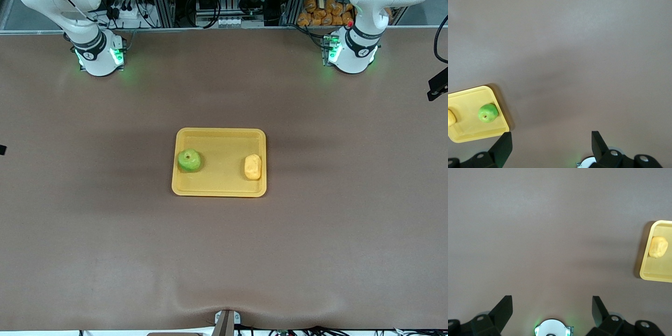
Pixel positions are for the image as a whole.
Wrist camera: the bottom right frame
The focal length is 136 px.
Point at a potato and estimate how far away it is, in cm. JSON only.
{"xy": [658, 246], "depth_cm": 54.9}
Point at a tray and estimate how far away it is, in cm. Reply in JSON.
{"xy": [658, 272], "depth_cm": 61.4}
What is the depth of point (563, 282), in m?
0.648
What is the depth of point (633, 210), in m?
0.557
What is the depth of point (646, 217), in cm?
56.0
